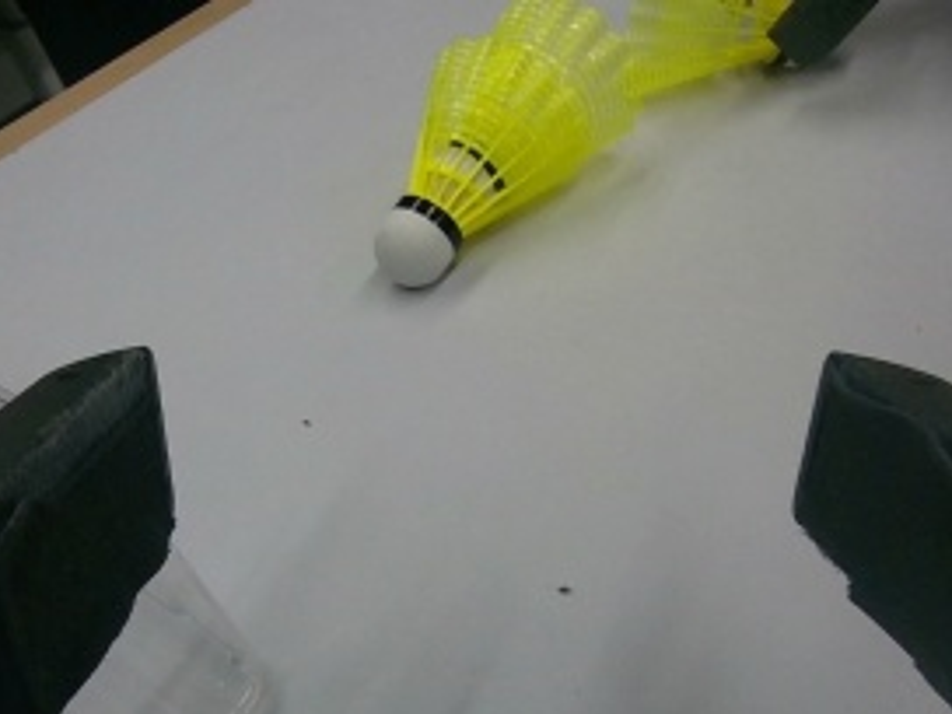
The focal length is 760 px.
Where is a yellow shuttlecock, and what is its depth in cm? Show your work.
Location: (530, 106)
Endpoints: (434, 66), (535, 197)
Size in the image = √((535 − 434)² + (197 − 66)²) = 165 px
True size ≈ 5.9 cm
Depth = focal length × true size ÷ size in the image = 760 × 5.9 ÷ 165 = 27.2 cm
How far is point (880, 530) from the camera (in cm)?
8.1
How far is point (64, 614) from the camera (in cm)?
7.5
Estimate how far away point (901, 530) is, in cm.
7.8
